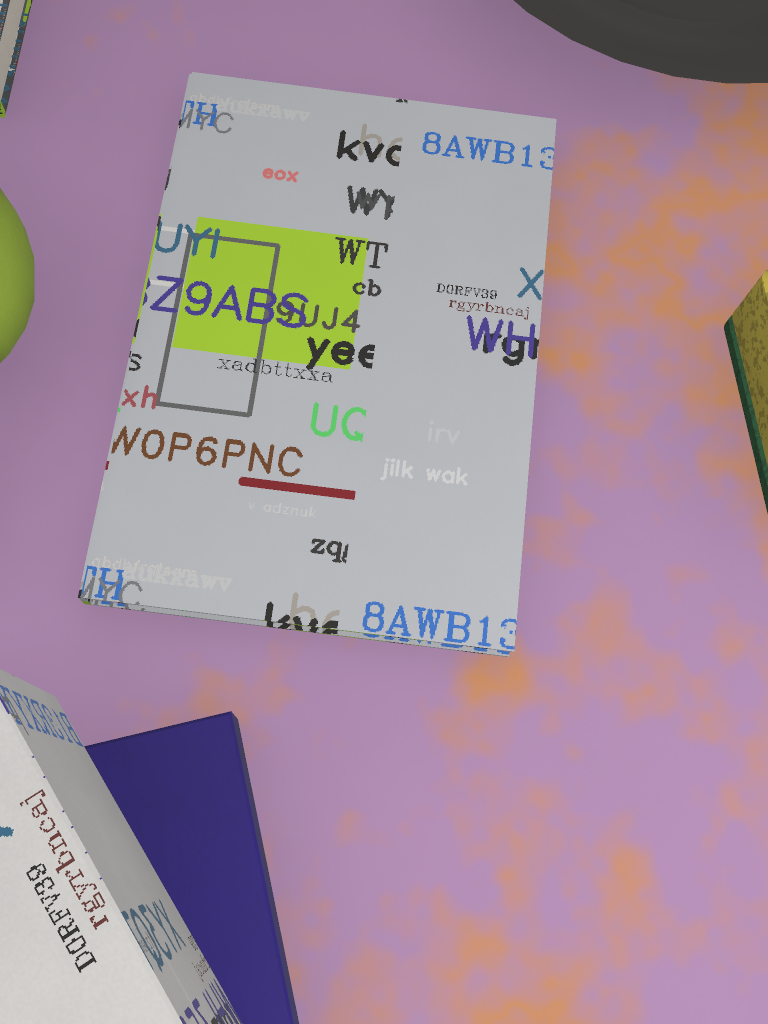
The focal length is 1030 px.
How far does the camera sit from the spot at (280,122)? In cm, please. Format: JSON
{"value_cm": 32.4}

I'm trying to figure out if the spot at (244,582) or the spot at (206,130) is closer to the camera. Which? Format: JSON
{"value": "spot at (244,582)"}

camera to the book located at (332,370) distance pls
In cm, please. Format: JSON
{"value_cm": 29.9}

Let me check the distance from the spot at (206,130) to the book located at (332,370). In cm, please. Format: JSON
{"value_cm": 9.1}

From this vantage point, how far off is the spot at (521,248)? In cm, please. Format: JSON
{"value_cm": 31.4}

Tell me how far into the scene the spot at (204,147) sits, measured from the camera. In cm, please. Format: JSON
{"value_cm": 32.0}

